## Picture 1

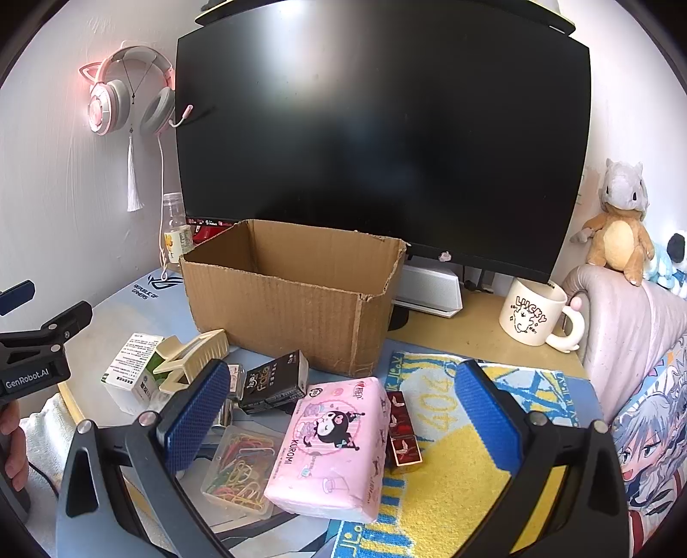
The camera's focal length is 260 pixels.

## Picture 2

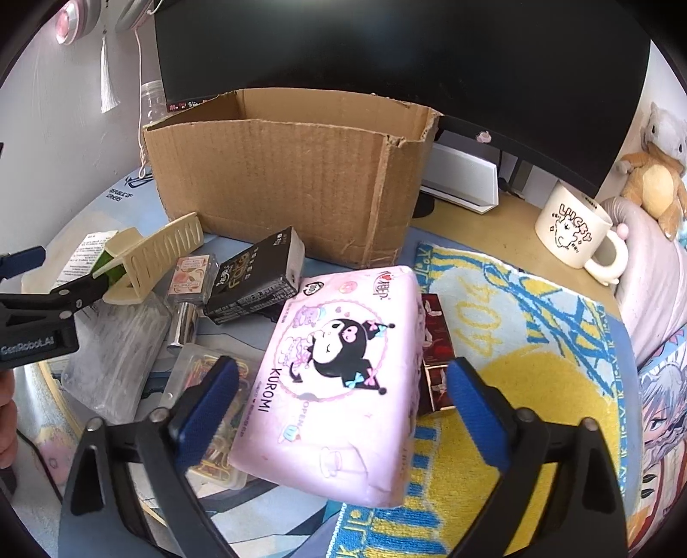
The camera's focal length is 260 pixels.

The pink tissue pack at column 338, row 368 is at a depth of 0.096 m.
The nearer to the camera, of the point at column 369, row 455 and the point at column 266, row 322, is the point at column 369, row 455.
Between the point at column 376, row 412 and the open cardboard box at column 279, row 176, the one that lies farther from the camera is the open cardboard box at column 279, row 176.
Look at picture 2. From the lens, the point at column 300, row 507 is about 0.096 m away.
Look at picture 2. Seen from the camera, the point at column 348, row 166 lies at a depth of 0.131 m.
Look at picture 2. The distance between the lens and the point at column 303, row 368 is 0.101 m.
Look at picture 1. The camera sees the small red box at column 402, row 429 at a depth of 0.188 m.
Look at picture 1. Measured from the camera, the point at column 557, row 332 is 0.344 m away.
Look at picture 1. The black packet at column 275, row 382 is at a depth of 0.206 m.
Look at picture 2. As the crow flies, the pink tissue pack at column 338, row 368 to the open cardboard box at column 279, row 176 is 0.116 m.
